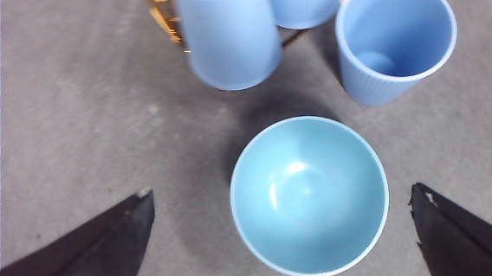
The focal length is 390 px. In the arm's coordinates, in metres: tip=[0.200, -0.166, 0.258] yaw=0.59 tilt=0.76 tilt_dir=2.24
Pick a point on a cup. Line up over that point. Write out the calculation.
Cup: pixel (223, 7)
Spot straight below the gripper: (304, 242)
Error right in the image ≈ -0.046 m
Error up in the image ≈ 0.138 m
Image right, in the arm's axes = (cos(yaw), sin(yaw)) = (cos(0.59), sin(0.59)) = (0.831, 0.556)
Image up, in the arm's axes = (-sin(yaw), cos(yaw)) = (-0.556, 0.831)
Move = error right × image right + error up × image up = -0.046 × (0.831, 0.556) + 0.138 × (-0.556, 0.831) = (-0.115, 0.089) m
New position = tip + move = (0.200, -0.166) + (-0.115, 0.089) = (0.085, -0.077) m
Distance to move = √((-0.115)² + 0.089²) = 0.145 m
Lined up before the move (within 0.02 m)? 0.145 ≥ 0.02, so no
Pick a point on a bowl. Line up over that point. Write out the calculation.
Bowl: pixel (310, 191)
Spot straight below the gripper: (304, 242)
Error right in the image ≈ 0.006 m
Error up in the image ≈ 0.043 m
Image right, in the arm's axes = (cos(yaw), sin(yaw)) = (cos(0.59), sin(0.59)) = (0.831, 0.556)
Image up, in the arm's axes = (-sin(yaw), cos(yaw)) = (-0.556, 0.831)
Move = error right × image right + error up × image up = 0.006 × (0.831, 0.556) + 0.043 × (-0.556, 0.831) = (-0.019, 0.039) m
New position = tip + move = (0.200, -0.166) + (-0.019, 0.039) = (0.181, -0.127) m
Distance to move = √((-0.019)² + 0.039²) = 0.043 m
Lined up before the move (within 0.02 m)? 0.043 ≥ 0.02, so no
